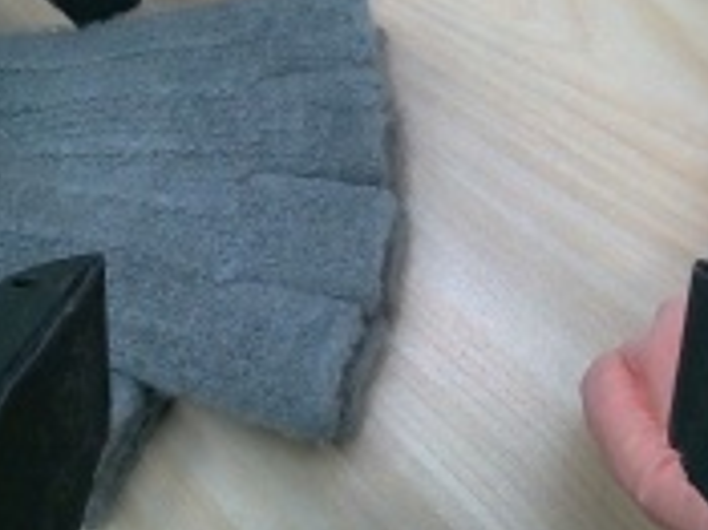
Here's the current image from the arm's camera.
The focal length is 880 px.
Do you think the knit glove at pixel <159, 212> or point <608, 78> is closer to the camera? knit glove at pixel <159, 212>
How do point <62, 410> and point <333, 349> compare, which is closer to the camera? point <62, 410>
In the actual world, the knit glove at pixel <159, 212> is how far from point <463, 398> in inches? 2.7
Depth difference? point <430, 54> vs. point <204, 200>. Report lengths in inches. 1.3
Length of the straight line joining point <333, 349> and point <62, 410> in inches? 3.0
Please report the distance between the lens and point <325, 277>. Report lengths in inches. 6.5
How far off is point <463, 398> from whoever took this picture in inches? 6.4
